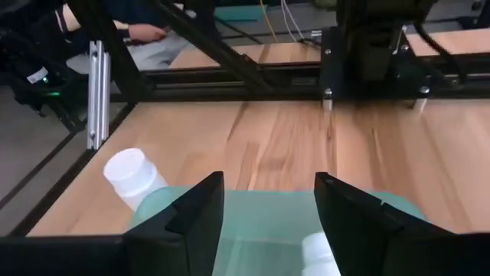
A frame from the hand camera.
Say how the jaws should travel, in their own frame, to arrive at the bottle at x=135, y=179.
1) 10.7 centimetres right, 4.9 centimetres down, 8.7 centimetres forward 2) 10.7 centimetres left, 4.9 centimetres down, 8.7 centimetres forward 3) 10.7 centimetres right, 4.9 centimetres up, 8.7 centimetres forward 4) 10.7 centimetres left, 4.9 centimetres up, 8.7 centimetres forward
2
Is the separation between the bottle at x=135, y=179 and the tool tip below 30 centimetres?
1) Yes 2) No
1
